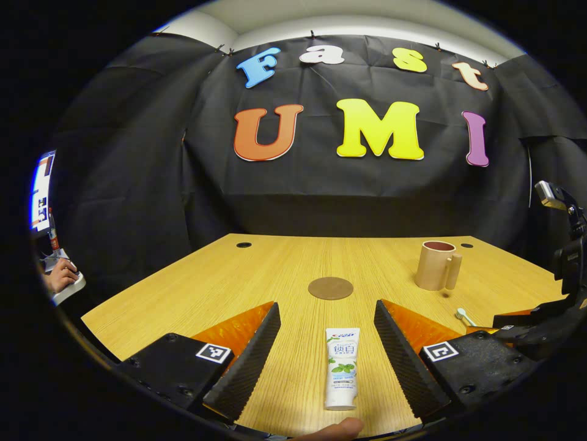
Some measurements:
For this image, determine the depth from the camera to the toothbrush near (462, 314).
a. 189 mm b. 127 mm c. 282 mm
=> a
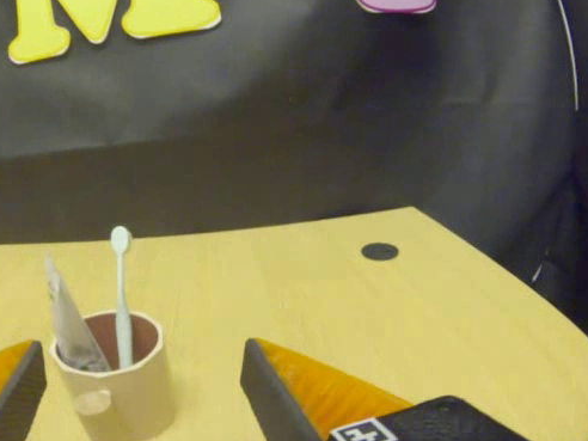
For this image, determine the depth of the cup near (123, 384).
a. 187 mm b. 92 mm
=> a
